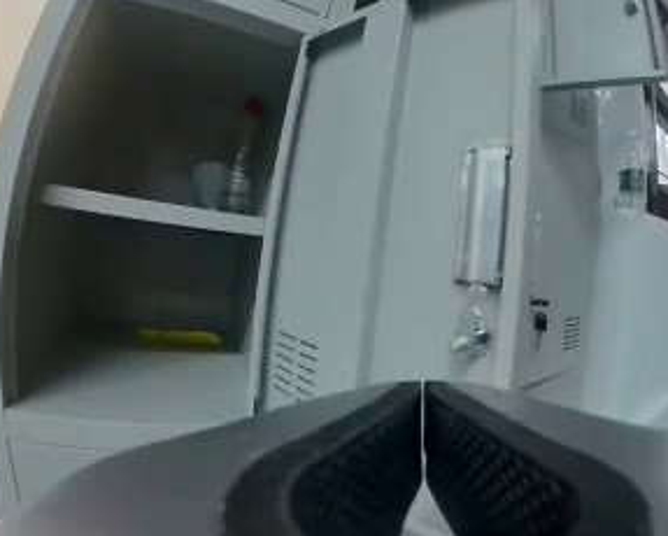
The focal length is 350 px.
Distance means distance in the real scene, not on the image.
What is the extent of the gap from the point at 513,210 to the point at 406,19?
19.7 cm

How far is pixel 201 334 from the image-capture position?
61.8 centimetres

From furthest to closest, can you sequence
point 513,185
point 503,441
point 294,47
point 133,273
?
point 133,273 → point 294,47 → point 513,185 → point 503,441

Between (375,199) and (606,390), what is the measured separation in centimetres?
69.8

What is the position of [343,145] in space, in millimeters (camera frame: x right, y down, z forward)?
(6, -108, 302)

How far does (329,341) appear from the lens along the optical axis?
288 mm

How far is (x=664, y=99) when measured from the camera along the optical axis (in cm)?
209.9

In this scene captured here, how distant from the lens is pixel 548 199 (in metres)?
0.499

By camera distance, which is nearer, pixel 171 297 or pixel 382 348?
pixel 382 348

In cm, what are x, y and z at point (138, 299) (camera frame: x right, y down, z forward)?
(-38.5, 6.9, 68.6)

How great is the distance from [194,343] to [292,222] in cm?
37.1

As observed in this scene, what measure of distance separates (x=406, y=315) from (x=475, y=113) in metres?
0.151

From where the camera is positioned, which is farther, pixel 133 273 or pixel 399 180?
pixel 133 273

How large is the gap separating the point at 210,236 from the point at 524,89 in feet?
2.165

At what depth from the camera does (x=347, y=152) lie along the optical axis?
0.282 m

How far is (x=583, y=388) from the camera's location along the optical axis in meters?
0.617

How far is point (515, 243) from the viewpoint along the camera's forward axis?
18.2 centimetres

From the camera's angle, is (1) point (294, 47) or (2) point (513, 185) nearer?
(2) point (513, 185)

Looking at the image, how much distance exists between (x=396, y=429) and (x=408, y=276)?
15.8cm

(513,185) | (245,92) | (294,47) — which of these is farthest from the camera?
(245,92)

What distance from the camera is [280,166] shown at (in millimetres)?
352

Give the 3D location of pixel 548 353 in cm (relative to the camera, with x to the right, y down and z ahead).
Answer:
(35.1, 15.7, 52.4)

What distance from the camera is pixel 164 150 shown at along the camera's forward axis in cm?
66.1
